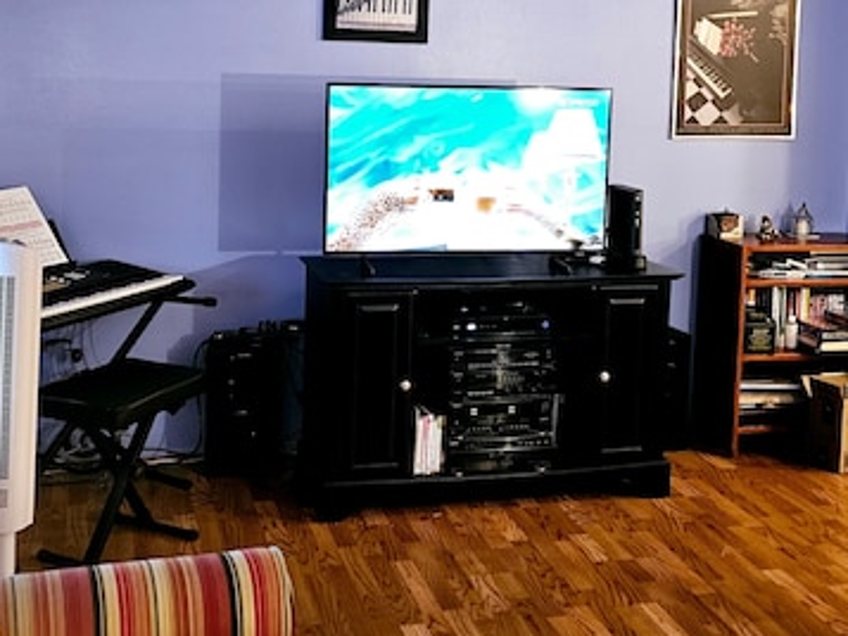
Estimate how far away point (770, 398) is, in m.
4.61
